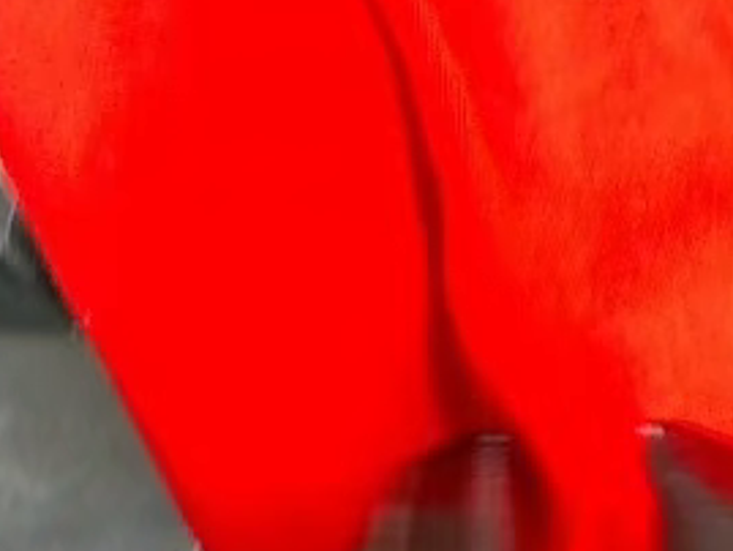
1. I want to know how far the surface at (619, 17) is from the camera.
about 11.1 centimeters
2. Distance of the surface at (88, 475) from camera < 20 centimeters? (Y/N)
N
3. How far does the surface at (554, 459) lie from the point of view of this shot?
about 8.7 centimeters
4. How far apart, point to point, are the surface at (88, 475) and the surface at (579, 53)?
about 26.0 centimeters
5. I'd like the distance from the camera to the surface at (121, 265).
about 11.5 centimeters
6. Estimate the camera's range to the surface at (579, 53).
about 11.0 centimeters
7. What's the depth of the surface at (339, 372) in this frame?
about 10.3 centimeters
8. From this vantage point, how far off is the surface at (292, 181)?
about 11.1 centimeters
